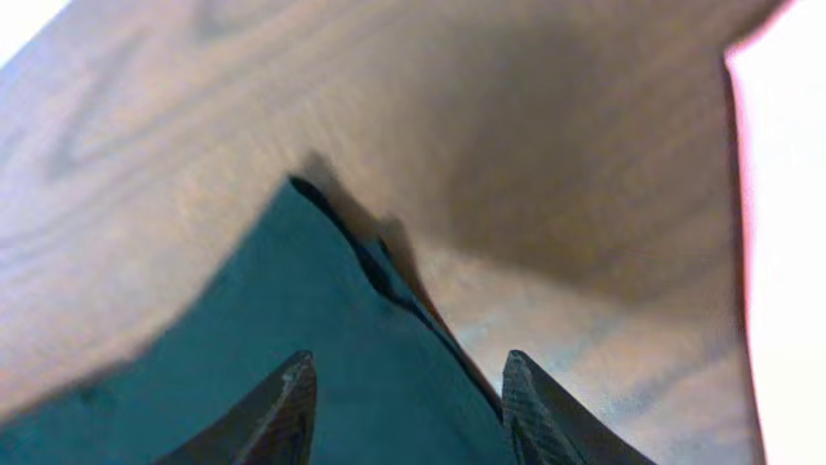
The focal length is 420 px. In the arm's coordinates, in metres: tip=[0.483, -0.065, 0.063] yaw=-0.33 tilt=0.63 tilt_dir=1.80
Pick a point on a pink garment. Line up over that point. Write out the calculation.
Pink garment: pixel (776, 62)
Spot straight below the gripper: (476, 338)
Error right in the image: about 0.097 m
Error up in the image: about 0.091 m
Image right, in the arm's axes = (cos(yaw), sin(yaw)) = (cos(-0.33), sin(-0.33)) = (0.946, -0.324)
Image up, in the arm's axes = (-sin(yaw), cos(yaw)) = (0.324, 0.946)
Move = error right * image right + error up * image up = 0.097 * (0.946, -0.324) + 0.091 * (0.324, 0.946) = (0.121, 0.055) m
Target = tip + move = (0.483, -0.065) + (0.121, 0.055) = (0.604, -0.010) m
Distance to move = sqrt(0.121^2 + 0.055^2) = 0.133 m
Lined up to begin with (within 0.02 m)? 0.133 >= 0.02, so no
